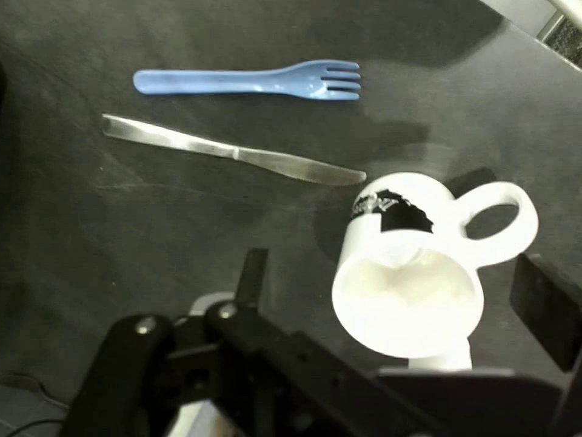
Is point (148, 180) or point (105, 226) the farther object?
point (105, 226)

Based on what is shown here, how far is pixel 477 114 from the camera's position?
0.301 meters

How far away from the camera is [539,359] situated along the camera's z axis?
0.377 meters

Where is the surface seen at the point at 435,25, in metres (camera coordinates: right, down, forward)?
(0.093, -0.124, 0.283)

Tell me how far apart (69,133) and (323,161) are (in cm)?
21.6

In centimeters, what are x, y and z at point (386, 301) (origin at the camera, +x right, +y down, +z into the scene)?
(6.8, 5.9, 31.1)

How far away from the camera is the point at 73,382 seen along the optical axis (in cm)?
53.9

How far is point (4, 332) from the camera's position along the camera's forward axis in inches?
20.73

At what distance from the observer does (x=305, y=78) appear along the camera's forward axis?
312 millimetres

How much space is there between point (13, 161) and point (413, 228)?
359mm

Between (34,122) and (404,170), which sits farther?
(34,122)

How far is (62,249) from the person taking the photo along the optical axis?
447 mm

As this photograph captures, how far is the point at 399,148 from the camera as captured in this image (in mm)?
324

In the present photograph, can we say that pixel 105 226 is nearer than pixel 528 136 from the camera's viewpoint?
No

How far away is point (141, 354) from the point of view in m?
0.097

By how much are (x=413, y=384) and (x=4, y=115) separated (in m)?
0.420

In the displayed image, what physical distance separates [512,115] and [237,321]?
10.47 inches

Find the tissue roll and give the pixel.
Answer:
[442,359]
